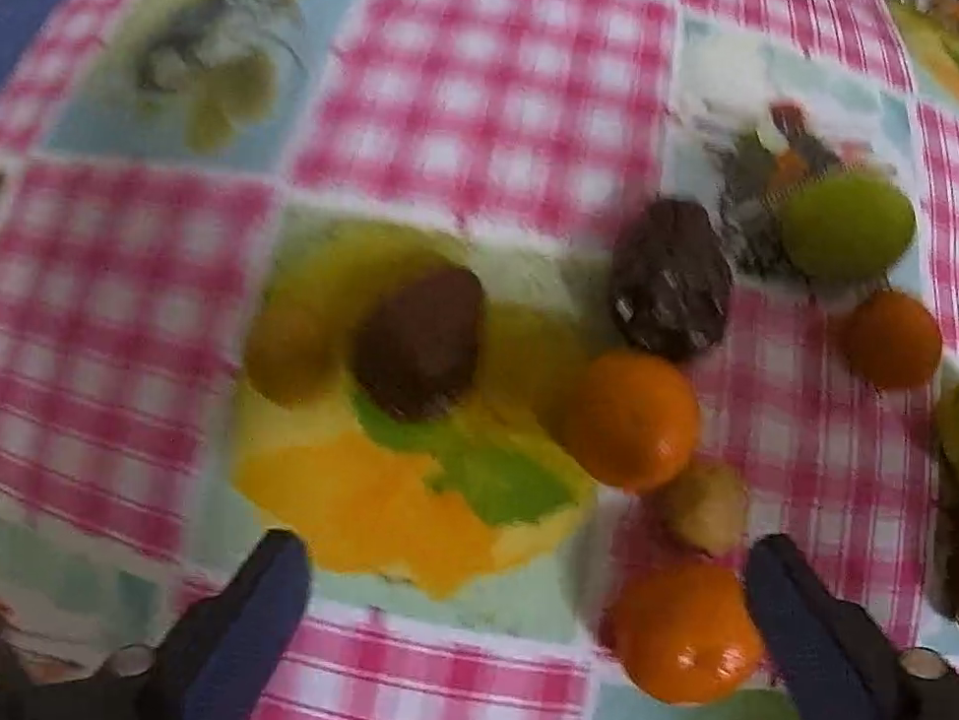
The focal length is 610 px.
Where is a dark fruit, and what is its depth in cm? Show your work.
Position in the image: (670, 278)
Opposite edges: (607, 270), (733, 290)
Span in pixels = √((733 - 607)² + (290 - 270)²) = 128 px
Actual span ≈ 3.6 cm
Depth = focal length × actual span / span in pixels = 610 × 3.6 / 128 = 17.2 cm
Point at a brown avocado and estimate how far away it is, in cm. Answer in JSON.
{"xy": [419, 345], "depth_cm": 14.9}
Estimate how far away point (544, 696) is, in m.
0.155
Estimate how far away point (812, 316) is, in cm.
19.8
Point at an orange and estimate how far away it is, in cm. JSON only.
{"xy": [682, 632], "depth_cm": 13.7}
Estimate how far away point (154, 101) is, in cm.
18.9
